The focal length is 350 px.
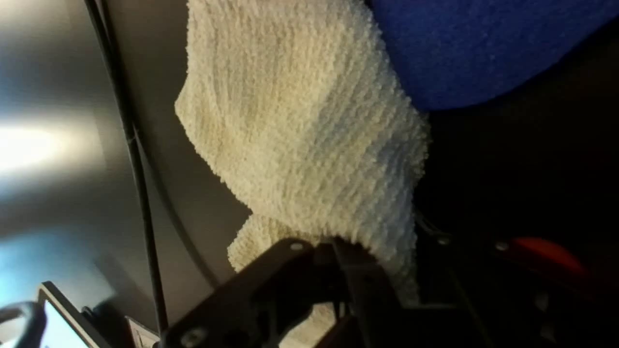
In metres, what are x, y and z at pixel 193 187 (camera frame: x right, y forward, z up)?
(-0.094, 0.282, -0.009)

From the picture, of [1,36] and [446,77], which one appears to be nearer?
[446,77]

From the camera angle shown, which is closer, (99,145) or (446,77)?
(446,77)

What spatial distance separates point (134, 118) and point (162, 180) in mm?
58

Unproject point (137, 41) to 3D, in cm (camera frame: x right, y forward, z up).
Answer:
(-13.1, 26.8, 10.1)

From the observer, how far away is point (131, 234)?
0.37m

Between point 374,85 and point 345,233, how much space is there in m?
0.06

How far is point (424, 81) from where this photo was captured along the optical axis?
13.4cm

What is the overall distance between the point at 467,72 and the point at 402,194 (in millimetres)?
50

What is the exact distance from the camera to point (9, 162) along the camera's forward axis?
1.887 ft

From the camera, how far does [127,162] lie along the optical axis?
1.093 ft

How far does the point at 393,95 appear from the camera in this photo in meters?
0.13

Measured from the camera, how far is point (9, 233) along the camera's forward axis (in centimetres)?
71.3

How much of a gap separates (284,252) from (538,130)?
0.331ft

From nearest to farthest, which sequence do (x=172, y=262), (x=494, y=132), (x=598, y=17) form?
(x=598, y=17) < (x=494, y=132) < (x=172, y=262)

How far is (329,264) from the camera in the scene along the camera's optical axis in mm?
119

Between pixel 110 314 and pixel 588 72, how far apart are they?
0.57m

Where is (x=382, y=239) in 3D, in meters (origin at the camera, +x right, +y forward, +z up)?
(0.025, 0.122, -0.022)

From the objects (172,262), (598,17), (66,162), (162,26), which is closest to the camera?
(598,17)

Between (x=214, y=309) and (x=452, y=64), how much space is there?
11.2 centimetres

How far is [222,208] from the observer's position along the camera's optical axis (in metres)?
0.27

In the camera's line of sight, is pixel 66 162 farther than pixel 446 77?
Yes

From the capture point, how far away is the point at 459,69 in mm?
128
